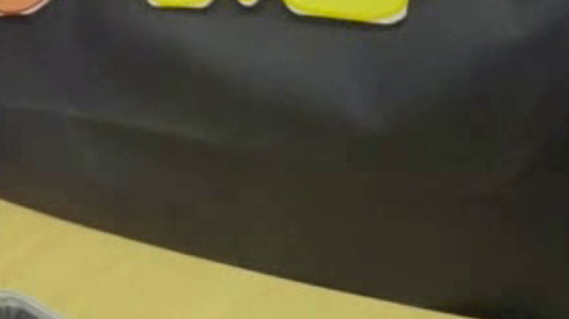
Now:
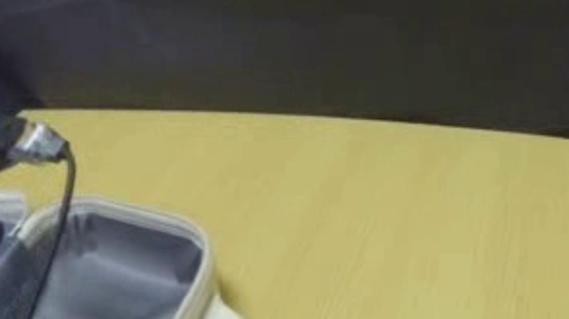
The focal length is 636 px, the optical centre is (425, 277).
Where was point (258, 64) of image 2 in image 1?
[179, 211]
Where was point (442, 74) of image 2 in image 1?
[336, 241]
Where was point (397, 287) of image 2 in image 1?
out of view
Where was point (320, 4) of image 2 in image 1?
[238, 165]
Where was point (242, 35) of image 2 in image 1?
[170, 182]
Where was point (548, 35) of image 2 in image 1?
[433, 214]
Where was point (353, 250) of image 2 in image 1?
out of view
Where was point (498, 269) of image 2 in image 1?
out of view
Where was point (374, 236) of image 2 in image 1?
out of view
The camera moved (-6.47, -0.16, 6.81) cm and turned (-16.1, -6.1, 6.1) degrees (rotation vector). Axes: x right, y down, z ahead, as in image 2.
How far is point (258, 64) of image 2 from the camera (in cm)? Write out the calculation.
Match in image 1: (179, 211)
Lens distortion: too large to triangulate
Estimated depth ≈ 72.3 cm
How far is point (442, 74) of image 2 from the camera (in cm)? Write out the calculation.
Match in image 1: (336, 241)
Lens distortion: too large to triangulate
Estimated depth ≈ 68.8 cm
